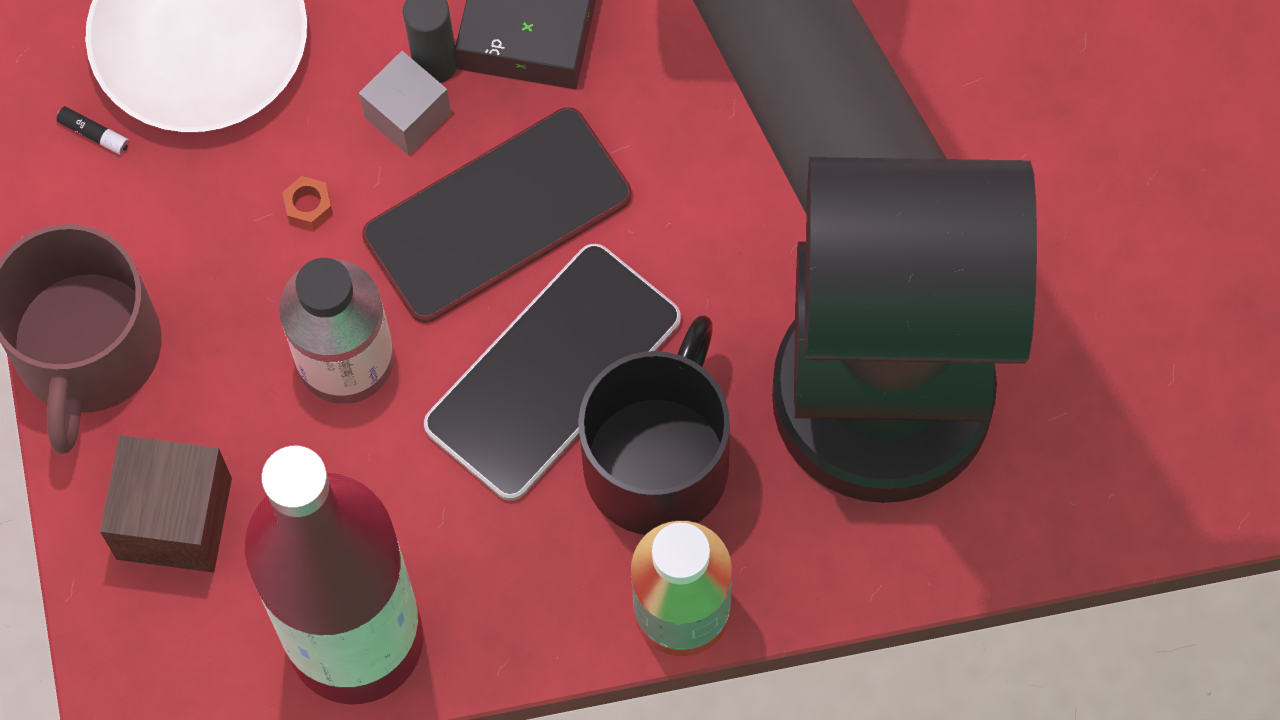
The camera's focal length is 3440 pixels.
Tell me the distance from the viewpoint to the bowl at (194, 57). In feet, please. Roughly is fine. 7 feet or so.
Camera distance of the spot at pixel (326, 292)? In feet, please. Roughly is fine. Its depth is about 6 feet.
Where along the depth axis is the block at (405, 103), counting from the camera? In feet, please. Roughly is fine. It's about 6 feet away.
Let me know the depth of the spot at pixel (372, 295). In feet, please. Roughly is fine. Approximately 6 feet.
